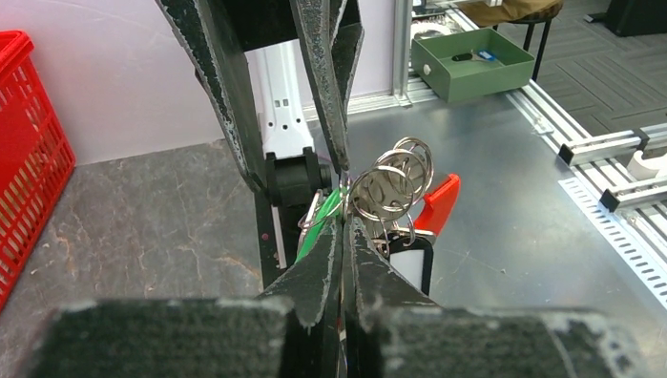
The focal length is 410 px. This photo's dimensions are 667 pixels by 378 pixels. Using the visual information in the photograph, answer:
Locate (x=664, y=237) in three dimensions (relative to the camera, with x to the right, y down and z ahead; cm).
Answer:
(48.0, 7.0, 57.6)

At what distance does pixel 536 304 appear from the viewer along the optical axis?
0.52m

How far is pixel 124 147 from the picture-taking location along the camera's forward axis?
82.0 centimetres

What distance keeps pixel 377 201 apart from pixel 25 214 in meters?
0.66

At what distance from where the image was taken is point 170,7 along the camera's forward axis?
12.5cm

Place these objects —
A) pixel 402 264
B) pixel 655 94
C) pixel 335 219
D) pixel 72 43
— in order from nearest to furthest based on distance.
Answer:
pixel 335 219
pixel 402 264
pixel 72 43
pixel 655 94

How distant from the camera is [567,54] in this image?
2.44 metres

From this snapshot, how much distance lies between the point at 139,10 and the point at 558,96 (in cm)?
212.3

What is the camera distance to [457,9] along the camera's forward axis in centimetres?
116.5

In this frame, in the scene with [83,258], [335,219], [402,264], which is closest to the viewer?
[335,219]

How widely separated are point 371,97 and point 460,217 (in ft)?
1.14

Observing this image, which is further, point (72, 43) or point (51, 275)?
point (72, 43)

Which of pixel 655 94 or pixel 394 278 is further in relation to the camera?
pixel 655 94

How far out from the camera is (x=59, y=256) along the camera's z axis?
0.63 meters

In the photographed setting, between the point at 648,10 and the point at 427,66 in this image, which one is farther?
the point at 648,10

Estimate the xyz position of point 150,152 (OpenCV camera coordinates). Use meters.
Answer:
(-0.363, -0.074, 0.829)

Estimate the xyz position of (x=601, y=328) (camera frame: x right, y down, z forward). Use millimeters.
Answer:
(21, 11, 32)

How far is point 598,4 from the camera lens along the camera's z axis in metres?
2.92

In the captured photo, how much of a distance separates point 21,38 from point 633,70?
2.80m

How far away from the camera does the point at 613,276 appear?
539 millimetres

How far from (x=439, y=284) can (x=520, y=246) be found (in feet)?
0.45

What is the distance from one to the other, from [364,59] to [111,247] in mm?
553

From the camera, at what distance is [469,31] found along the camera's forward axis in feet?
2.99
